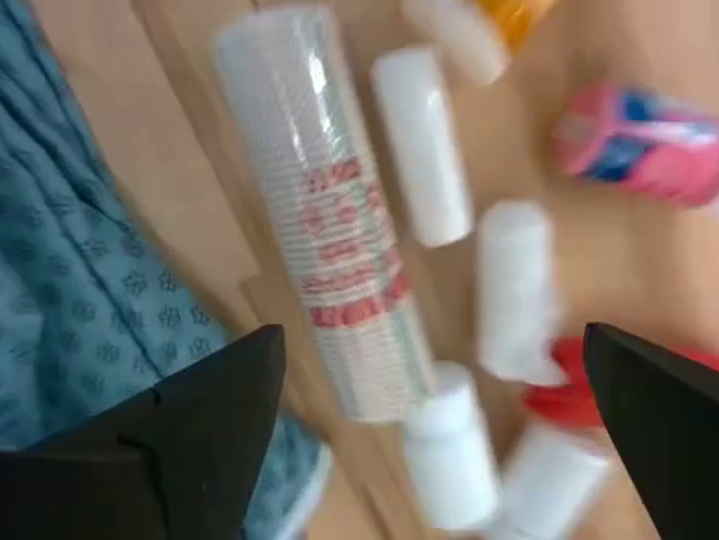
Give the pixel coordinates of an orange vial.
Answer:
(510, 15)

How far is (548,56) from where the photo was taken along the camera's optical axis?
0.20m

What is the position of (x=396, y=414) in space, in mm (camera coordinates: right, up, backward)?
(16, -60, -202)

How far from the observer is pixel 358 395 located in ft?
0.65

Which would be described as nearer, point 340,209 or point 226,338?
point 340,209

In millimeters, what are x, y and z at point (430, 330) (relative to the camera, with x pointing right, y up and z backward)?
(35, -29, -233)

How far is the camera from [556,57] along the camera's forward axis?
0.20 meters

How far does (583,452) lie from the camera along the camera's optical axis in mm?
233

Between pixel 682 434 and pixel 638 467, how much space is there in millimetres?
15

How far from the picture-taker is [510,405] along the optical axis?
244 millimetres

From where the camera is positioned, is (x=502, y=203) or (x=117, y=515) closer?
(x=117, y=515)

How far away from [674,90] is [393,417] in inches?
7.38

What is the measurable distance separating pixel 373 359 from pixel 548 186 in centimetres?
11.0

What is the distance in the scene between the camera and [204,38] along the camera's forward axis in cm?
20.0

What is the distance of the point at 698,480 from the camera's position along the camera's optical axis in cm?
6.9

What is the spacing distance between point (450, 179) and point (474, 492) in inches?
5.74

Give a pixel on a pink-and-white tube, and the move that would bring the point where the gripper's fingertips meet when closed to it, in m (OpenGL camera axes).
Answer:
(659, 143), offset (0.092, 0.066, -0.064)

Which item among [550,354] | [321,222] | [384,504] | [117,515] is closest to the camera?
[117,515]

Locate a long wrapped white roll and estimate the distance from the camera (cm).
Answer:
(322, 210), 17.5 cm

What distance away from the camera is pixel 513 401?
24.4 centimetres
